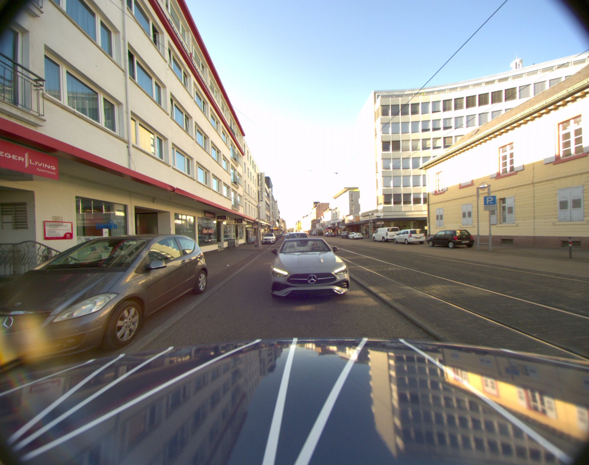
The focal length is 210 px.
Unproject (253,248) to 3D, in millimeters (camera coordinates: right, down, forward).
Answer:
(-4704, 1510, 22888)

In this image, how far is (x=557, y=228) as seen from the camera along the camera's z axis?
504 inches

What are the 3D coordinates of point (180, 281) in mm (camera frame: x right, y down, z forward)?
(-2476, 1001, 4438)

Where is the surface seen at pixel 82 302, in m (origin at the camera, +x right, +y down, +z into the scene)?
(-2.71, 0.86, 2.63)

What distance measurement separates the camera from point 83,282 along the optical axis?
9.75 feet

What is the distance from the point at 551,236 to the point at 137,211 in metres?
23.8

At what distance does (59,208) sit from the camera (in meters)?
5.82

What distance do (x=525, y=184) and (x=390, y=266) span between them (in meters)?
13.9

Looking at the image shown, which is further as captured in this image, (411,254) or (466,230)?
(466,230)

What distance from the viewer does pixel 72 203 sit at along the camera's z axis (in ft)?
20.3

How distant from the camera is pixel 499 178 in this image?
16208 millimetres

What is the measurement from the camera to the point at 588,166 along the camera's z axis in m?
11.4

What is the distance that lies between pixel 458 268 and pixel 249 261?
10306 millimetres

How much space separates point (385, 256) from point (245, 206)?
73.7 ft

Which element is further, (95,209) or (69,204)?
(95,209)

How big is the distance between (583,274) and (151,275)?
12.7 m

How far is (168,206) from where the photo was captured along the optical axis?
11.0 metres

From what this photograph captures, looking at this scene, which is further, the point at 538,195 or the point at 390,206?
the point at 390,206

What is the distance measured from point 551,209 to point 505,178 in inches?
151

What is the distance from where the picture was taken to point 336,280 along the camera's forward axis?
453 cm

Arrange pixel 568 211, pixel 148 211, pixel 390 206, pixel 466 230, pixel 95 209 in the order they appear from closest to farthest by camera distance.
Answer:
1. pixel 95 209
2. pixel 148 211
3. pixel 568 211
4. pixel 466 230
5. pixel 390 206

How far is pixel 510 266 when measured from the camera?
8730mm

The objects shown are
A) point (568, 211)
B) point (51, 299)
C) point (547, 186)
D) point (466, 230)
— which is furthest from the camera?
point (466, 230)
